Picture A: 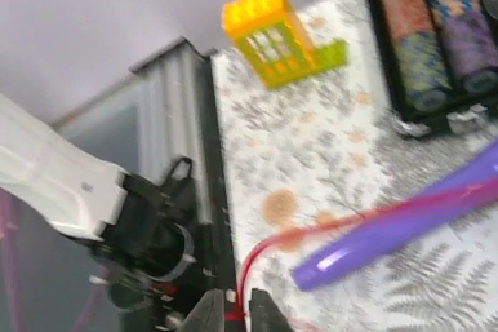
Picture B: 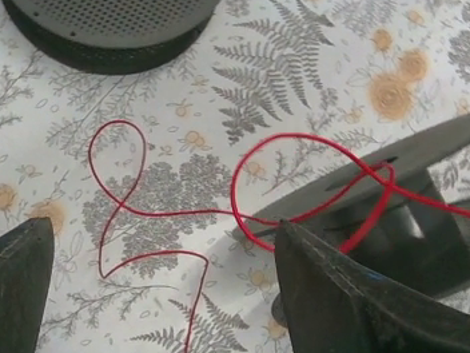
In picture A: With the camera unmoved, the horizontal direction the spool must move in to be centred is left.
